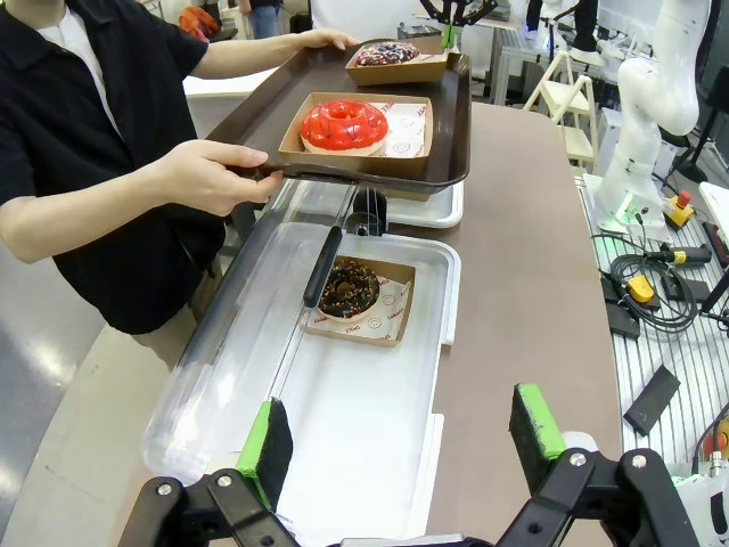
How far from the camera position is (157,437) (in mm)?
422

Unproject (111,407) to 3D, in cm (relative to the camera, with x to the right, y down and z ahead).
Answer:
(-99.3, 50.7, 136.3)

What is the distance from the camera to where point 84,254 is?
0.529m

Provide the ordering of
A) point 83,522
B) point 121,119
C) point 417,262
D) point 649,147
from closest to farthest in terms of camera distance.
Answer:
point 121,119 < point 417,262 < point 649,147 < point 83,522

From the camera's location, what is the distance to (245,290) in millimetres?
578

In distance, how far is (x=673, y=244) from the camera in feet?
2.828

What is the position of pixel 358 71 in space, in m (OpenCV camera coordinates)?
(-0.007, -0.294, 0.537)

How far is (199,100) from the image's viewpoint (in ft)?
4.048

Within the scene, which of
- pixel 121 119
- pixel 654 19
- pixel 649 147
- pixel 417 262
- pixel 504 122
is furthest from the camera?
pixel 654 19

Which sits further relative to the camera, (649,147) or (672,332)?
(649,147)

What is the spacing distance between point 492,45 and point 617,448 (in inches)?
129.09

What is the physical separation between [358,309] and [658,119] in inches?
29.66

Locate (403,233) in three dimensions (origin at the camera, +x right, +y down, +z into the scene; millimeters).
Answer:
(67, -75, 677)

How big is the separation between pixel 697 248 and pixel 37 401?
241.3 cm

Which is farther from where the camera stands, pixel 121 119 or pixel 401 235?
pixel 401 235

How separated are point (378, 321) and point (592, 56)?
2.207 meters

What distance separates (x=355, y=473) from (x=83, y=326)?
68.95 inches

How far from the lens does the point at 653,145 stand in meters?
0.757

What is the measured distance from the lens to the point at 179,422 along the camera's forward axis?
17.54 inches

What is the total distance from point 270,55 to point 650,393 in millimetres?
918

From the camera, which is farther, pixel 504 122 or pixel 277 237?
pixel 504 122

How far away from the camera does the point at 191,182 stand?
1.188ft

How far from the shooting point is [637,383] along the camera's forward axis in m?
0.636
